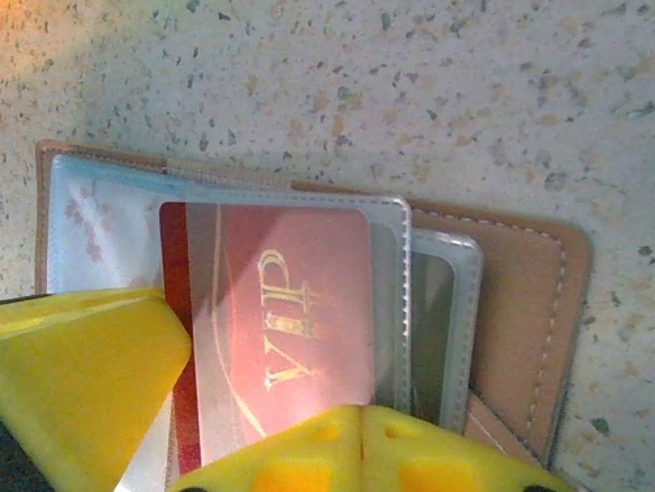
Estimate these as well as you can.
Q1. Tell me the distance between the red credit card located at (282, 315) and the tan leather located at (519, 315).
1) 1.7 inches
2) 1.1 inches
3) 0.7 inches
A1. 1

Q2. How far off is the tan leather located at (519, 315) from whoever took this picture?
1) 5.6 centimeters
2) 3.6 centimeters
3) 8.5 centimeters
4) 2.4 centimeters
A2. 3

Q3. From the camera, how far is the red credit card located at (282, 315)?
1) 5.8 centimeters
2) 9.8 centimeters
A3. 2

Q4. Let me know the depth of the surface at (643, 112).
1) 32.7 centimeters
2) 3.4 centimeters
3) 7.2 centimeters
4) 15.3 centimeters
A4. 3

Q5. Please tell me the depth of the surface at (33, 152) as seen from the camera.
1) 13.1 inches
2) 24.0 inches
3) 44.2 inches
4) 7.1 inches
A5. 4

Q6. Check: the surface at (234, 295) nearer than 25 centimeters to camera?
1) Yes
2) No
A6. 1

